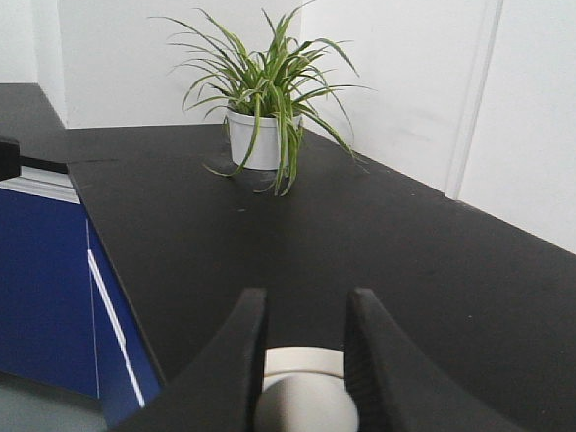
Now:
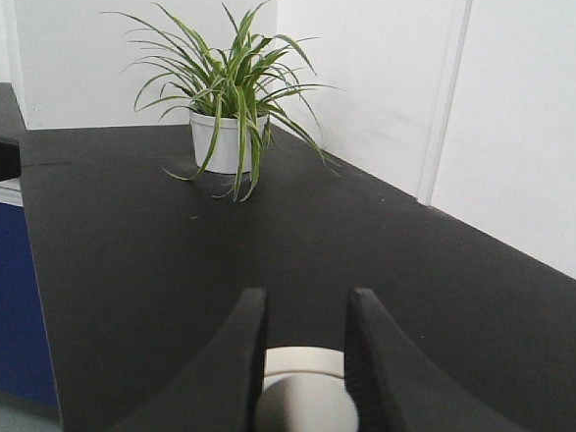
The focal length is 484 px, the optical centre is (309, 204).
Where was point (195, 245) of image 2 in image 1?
[247, 236]
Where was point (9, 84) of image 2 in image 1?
[36, 85]
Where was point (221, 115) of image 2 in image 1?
[259, 114]
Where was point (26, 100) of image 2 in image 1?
[69, 100]
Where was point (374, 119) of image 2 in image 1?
[402, 118]
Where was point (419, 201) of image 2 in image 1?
[447, 196]
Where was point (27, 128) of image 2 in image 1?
[67, 126]
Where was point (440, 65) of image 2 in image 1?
[469, 66]
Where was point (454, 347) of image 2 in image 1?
[497, 327]
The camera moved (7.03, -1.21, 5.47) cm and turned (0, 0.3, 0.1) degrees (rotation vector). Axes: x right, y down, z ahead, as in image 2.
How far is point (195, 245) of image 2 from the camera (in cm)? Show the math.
Same point in image 1: (247, 236)
Lens distortion: small
Without the rotation = (247, 236) rotated by (0, -0.3, -0.1) degrees = (244, 236)
Disparity in x = 244 - 195 = 49 px
Pixels from centre = 244 - 309 = -65 px
Depth = (focal length · move right - pixels from centre · move ahead) / disparity = (484 · 7.03 - (-65) · 5.47) / 49 = (3402.52 - (-355.55)) / 49 = 3758.07 / 49 = 76.7 cm
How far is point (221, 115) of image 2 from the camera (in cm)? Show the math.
Same point in image 1: (259, 114)
Lens distortion: small
Without the rotation = (259, 114) rotated by (0, -0.3, -0.1) degrees = (256, 114)
Disparity in x = 256 - 221 = 35 px
Pixels from centre = 256 - 309 = -53 px
Depth = (focal length · move right - pixels from centre · move ahead) / disparity = (484 · 7.03 - (-53) · 5.47) / 35 = (3402.52 - (-289.91)) / 35 = 3692.43 / 35 = 105.5 cm
